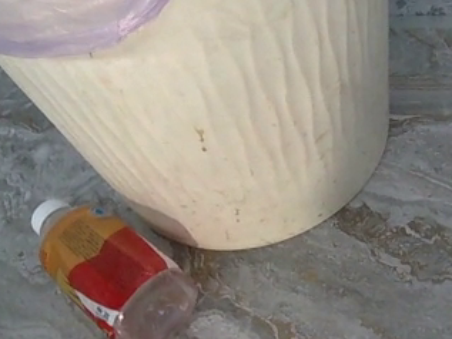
The breadth of the orange-red-labelled bottle at column 106, row 267 is about 2.1 in.
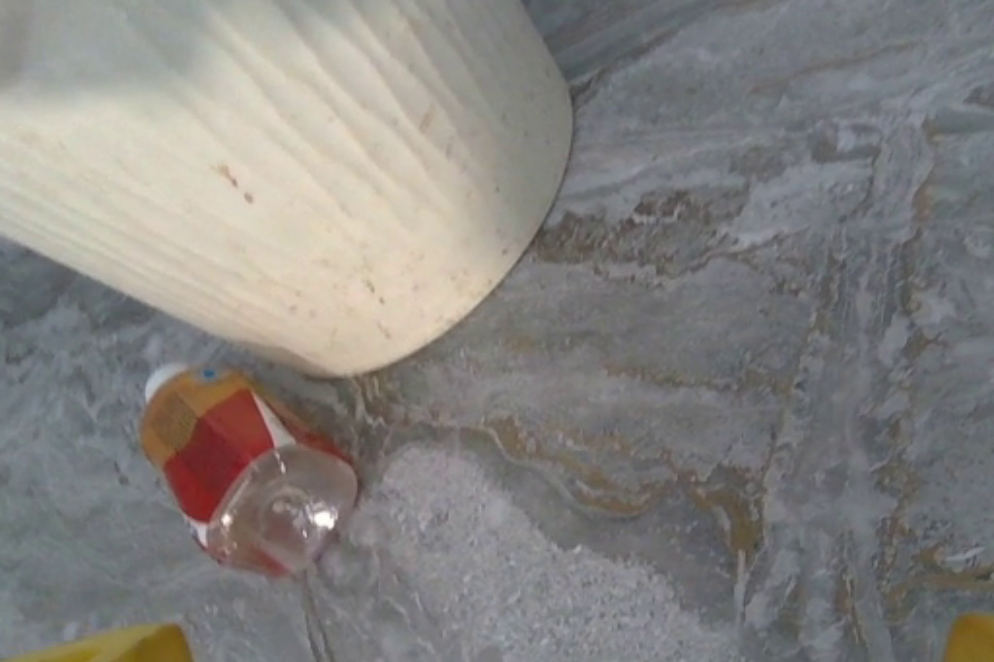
The breadth of the red-labelled bottle at column 263, row 488 is about 2.3 in.
